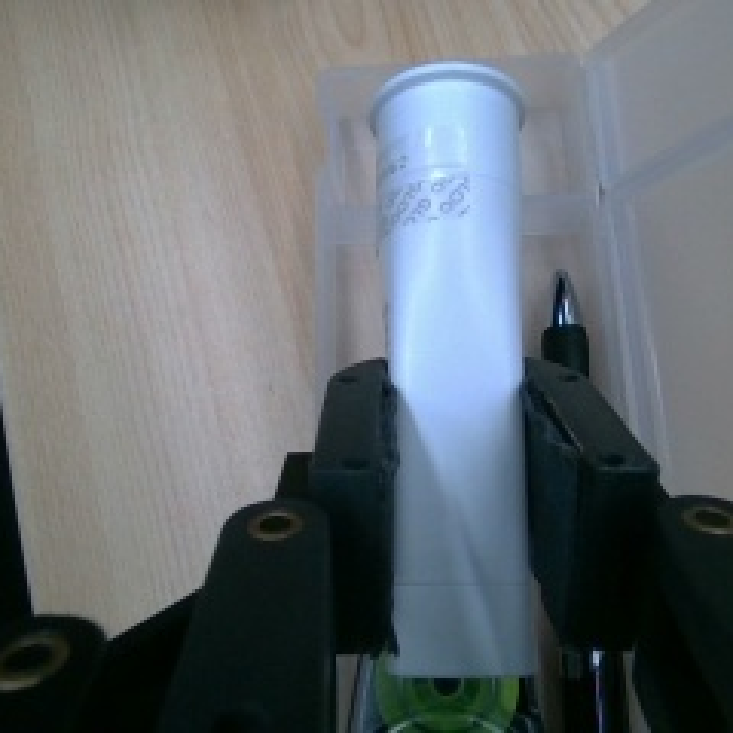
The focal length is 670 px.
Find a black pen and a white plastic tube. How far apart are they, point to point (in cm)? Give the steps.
Black pen: at (594, 676), depth ≈ 13.3 cm
White plastic tube: at (447, 105), depth ≈ 10.6 cm
Gap in the image plane ≈ 10.9 cm
Depth gap = 13.3 - 10.6 = 2.7 cm
Straight-line distance = √(gap in the image plane² + depth gap²) = √(10.9² + 2.7²) = 11.2 cm
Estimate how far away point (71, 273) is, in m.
0.19
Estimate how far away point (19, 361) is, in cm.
18.2
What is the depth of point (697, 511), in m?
0.07
